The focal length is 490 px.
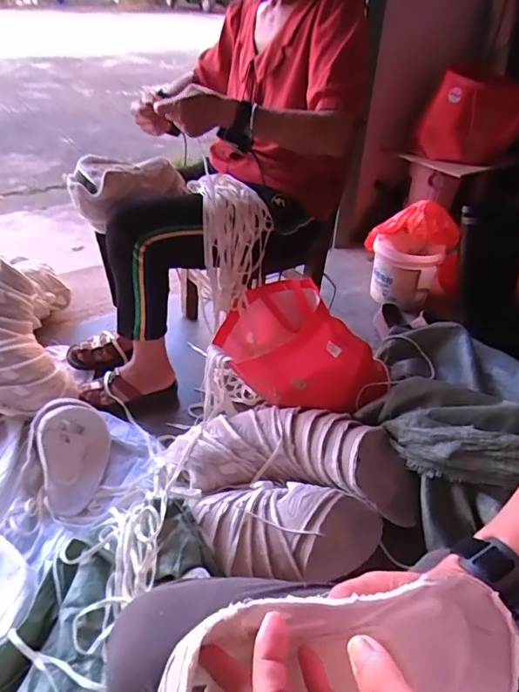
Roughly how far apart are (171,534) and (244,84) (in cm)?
91.8

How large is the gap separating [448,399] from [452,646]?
64.5 centimetres

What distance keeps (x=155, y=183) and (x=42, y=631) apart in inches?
32.43

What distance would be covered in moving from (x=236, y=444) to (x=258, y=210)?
18.81 inches

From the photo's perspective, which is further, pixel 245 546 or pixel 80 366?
pixel 80 366

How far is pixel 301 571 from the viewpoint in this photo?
774 millimetres

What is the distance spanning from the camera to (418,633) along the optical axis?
12.44 inches

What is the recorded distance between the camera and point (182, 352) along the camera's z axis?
53.92 inches

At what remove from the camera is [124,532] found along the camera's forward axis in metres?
0.81

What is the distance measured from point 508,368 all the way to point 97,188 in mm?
912

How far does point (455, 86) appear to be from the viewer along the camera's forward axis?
1.37 metres

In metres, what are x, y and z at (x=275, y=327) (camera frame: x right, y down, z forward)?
(0.037, -0.043, 1.107)

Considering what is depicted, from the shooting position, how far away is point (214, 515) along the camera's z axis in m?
0.79

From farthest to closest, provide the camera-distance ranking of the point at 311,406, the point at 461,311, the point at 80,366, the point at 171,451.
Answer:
the point at 461,311 > the point at 80,366 > the point at 311,406 > the point at 171,451

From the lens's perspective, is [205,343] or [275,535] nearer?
[275,535]

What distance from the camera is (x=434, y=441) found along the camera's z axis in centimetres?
84.8

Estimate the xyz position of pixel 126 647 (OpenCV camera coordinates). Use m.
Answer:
(-0.102, 0.232, 0.373)

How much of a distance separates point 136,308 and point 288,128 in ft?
1.49

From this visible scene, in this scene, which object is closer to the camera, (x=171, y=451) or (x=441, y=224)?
(x=171, y=451)

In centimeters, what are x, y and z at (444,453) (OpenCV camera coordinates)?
(31.9, 18.5, 83.7)

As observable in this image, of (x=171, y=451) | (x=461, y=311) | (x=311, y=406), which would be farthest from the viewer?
(x=461, y=311)

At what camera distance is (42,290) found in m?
1.32

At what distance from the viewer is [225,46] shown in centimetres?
109.4
